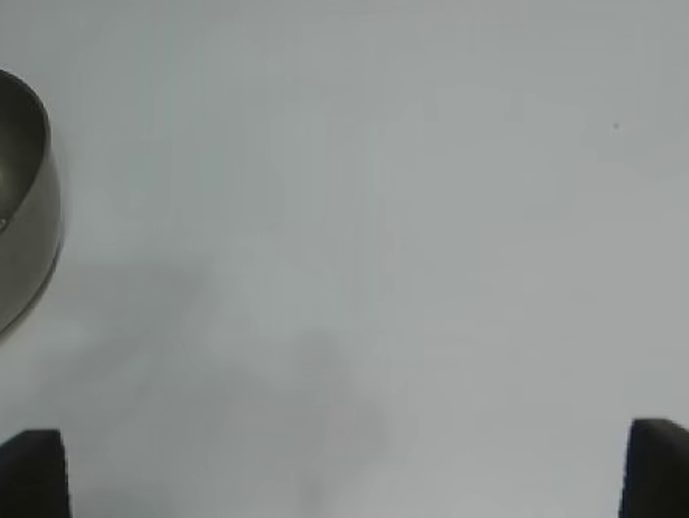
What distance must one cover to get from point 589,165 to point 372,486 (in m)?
0.246

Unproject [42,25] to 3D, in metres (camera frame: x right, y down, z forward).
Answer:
(-0.247, -0.190, 0.655)

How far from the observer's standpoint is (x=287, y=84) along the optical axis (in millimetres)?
570

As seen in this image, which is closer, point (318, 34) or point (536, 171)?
point (536, 171)

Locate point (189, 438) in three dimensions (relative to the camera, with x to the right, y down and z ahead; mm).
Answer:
(-76, 88, 385)

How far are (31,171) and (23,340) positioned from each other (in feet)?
0.339

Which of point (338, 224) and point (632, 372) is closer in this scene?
point (632, 372)

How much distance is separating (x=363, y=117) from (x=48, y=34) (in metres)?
0.285

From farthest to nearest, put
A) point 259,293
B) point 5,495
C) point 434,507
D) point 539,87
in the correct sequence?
point 539,87
point 259,293
point 434,507
point 5,495

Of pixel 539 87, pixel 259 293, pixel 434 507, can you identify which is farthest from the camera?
pixel 539 87

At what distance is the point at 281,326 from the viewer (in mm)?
427

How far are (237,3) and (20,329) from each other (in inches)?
13.20

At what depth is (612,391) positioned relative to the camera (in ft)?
1.259

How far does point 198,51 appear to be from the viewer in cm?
60.9

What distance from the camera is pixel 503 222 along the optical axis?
0.463 m

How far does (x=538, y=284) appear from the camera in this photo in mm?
431

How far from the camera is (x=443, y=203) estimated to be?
0.477m

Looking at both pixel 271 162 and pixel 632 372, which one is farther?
pixel 271 162

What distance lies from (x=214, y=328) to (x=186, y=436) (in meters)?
0.067

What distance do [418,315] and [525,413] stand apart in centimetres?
7.8

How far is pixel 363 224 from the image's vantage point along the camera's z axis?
473 millimetres

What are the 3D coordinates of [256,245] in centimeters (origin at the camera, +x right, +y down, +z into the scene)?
(-5.2, -0.8, 46.8)

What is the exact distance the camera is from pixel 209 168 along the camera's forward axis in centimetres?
51.8
